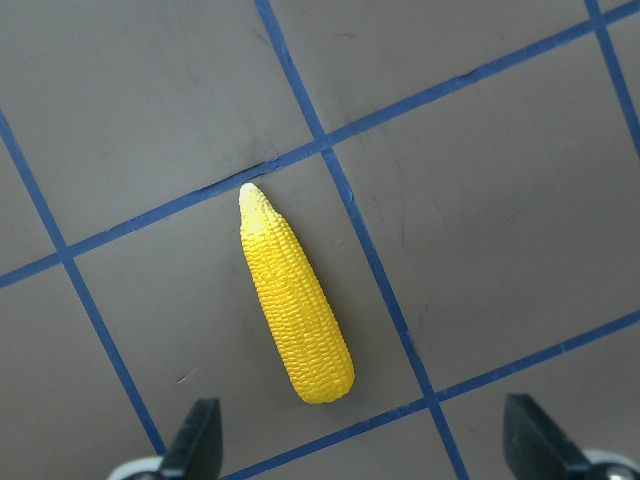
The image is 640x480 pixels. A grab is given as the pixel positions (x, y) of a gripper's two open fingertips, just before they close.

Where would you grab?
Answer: [[250, 304], [330, 272]]

